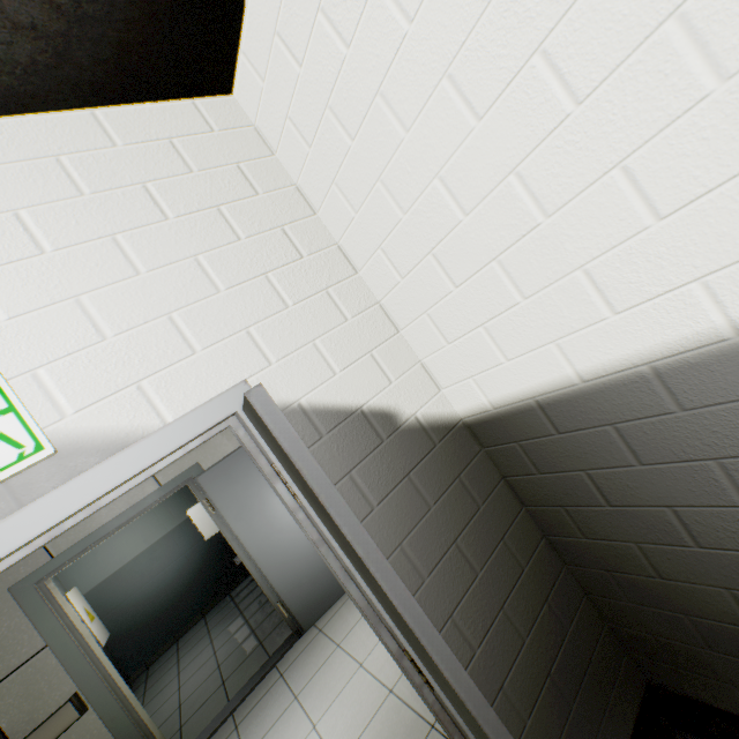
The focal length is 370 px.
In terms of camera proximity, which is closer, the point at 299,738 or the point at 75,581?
the point at 299,738

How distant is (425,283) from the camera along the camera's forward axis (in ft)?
4.83

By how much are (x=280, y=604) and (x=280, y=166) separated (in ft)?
13.7

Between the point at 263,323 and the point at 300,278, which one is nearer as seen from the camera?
the point at 263,323

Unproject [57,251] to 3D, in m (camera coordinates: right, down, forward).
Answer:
(-1.00, -0.38, 1.19)

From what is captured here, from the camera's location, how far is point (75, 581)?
607cm

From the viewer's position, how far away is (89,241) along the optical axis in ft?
4.07

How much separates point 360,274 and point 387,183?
0.44 m

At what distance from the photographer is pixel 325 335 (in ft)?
5.04

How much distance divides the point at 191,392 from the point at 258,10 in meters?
1.43

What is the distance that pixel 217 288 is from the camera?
139cm

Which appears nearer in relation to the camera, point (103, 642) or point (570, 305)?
point (570, 305)

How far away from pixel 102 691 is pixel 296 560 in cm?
186

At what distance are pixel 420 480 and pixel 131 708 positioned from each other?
3.82 m

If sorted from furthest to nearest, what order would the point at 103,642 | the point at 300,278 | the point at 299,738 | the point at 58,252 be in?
the point at 103,642, the point at 299,738, the point at 300,278, the point at 58,252

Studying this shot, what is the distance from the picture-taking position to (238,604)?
6105 millimetres

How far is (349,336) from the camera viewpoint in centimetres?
159

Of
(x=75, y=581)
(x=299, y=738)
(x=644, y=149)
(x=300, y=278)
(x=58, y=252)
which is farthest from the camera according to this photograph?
(x=75, y=581)

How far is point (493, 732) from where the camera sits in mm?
934

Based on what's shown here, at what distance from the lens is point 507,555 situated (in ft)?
5.26

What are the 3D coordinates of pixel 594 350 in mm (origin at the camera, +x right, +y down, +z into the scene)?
(692, -59, 1139)

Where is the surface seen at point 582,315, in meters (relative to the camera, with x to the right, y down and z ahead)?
(0.64, -0.16, 1.11)

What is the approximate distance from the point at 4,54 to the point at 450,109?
1345 millimetres
